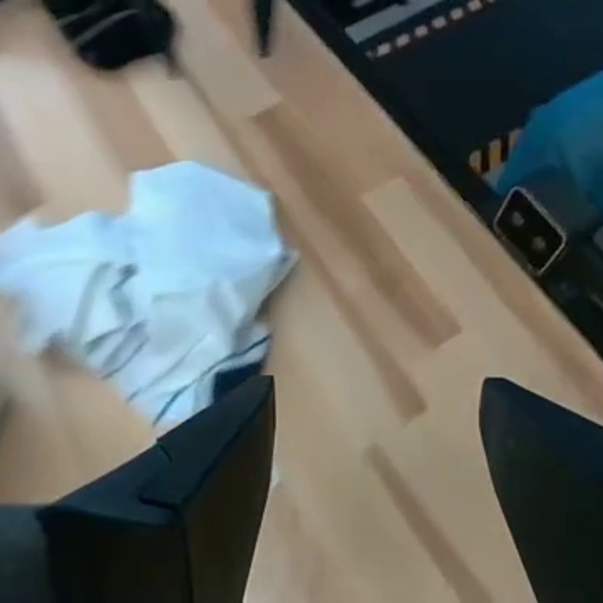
Looking at the image, how far left or right of the fingertips is the garment at [153, 293]?
Options: left 0.106 m | right 0.106 m
left 0.106 m
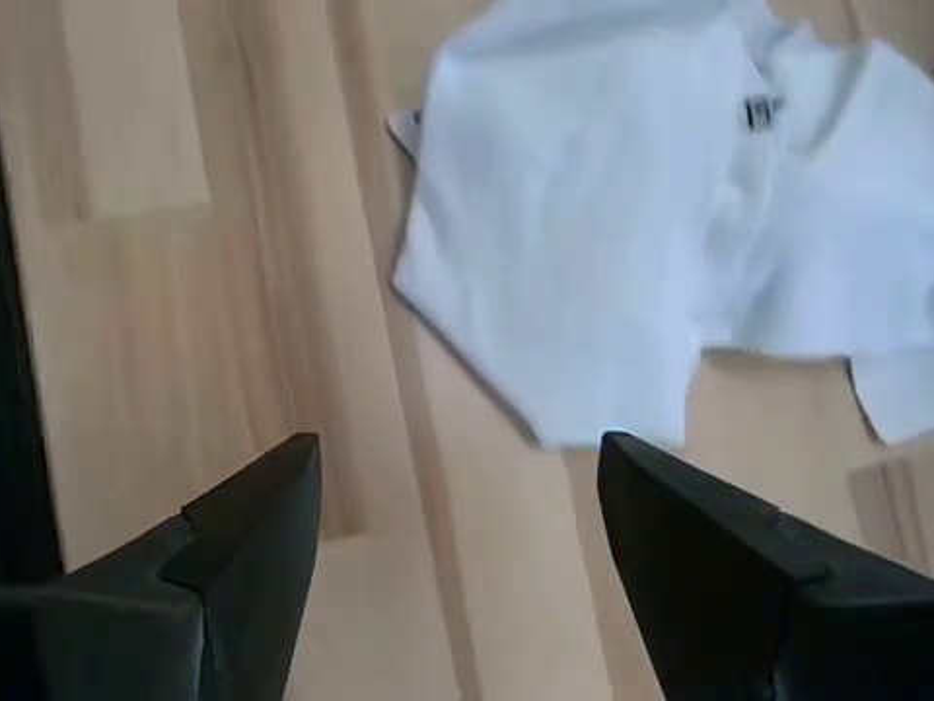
Looking at the image, how far left or right of the fingertips is the garment at [662, 254]?
Options: left 0.059 m | right 0.059 m
right 0.059 m
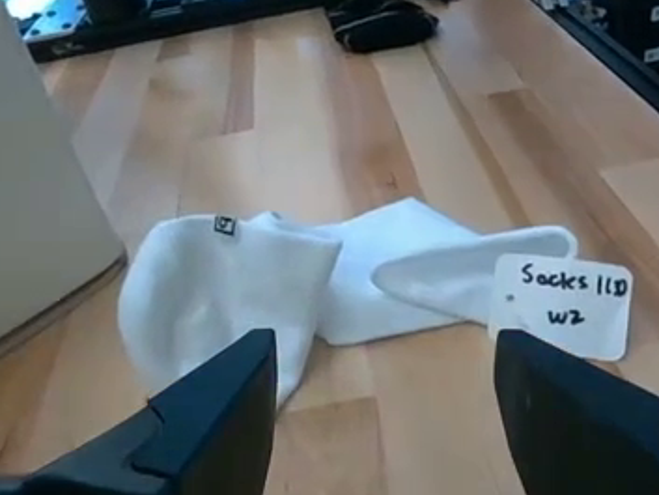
Looking at the image, how far left or right of the fingertips is the white paper tag at [564, 303]?
Options: left 0.073 m | right 0.073 m
right 0.073 m
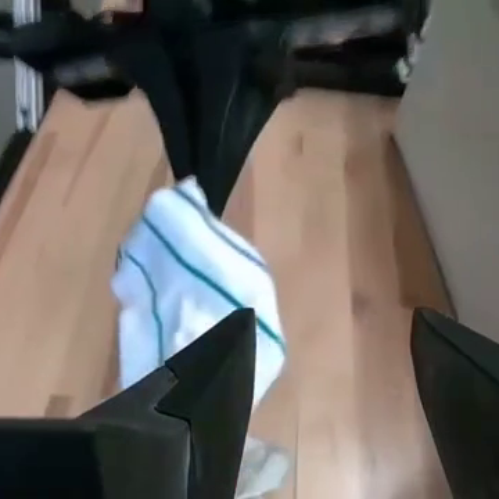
Looking at the image, how far left or right of the fingertips is the held sock at [200, 297]?
Options: left 0.042 m | right 0.042 m
left 0.042 m
